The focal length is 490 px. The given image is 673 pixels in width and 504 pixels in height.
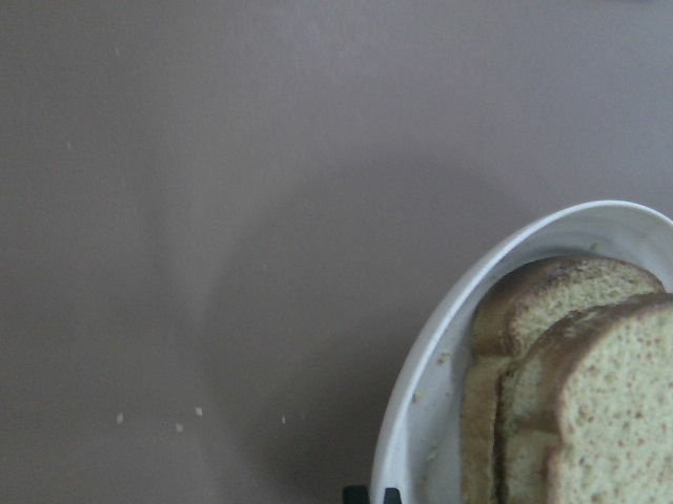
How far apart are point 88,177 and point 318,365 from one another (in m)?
0.118

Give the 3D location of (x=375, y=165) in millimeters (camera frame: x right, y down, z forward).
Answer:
(18, -42, 227)

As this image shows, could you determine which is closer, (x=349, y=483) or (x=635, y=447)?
(x=635, y=447)

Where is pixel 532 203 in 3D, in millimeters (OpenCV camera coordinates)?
(105, -28, 262)

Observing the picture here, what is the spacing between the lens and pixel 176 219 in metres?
0.192

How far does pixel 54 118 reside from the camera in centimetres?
17.8

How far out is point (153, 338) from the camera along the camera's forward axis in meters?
0.187

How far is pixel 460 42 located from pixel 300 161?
109mm

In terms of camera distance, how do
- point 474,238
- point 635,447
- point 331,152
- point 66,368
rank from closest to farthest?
point 635,447 < point 66,368 < point 331,152 < point 474,238

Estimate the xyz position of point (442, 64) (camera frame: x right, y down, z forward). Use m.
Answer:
(0.052, -0.095, 0.244)

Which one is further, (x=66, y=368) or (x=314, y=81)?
(x=314, y=81)

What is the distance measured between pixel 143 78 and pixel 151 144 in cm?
2.6

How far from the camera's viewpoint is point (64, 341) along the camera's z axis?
0.576 feet

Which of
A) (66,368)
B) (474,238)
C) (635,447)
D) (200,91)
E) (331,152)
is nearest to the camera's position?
(635,447)

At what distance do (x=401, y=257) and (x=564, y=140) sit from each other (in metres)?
0.124

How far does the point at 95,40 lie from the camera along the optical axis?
18.4cm

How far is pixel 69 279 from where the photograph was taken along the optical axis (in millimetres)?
177

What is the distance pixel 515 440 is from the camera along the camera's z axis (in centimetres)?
15.6

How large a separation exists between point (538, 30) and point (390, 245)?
0.502ft

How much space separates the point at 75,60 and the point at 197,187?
6.3 cm

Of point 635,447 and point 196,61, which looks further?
point 196,61

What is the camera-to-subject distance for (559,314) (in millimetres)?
172

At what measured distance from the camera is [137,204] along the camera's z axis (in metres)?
0.187
